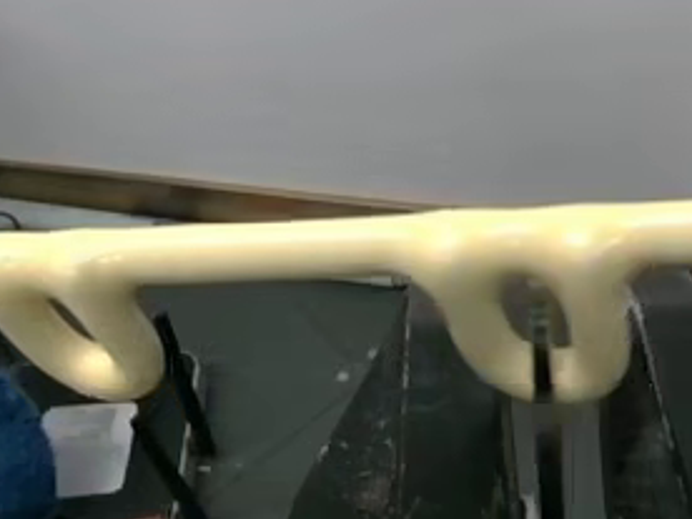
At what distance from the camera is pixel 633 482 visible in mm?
71

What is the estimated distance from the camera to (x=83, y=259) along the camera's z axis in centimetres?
7.9

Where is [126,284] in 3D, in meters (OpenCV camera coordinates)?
(-0.017, 0.002, 0.079)

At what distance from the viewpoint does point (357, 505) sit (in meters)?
0.068

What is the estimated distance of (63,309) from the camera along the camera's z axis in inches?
3.23

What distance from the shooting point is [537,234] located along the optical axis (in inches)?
2.80

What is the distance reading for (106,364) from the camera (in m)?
0.085

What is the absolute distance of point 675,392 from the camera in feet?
0.226

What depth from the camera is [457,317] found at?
75 mm

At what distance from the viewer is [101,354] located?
8.5 cm
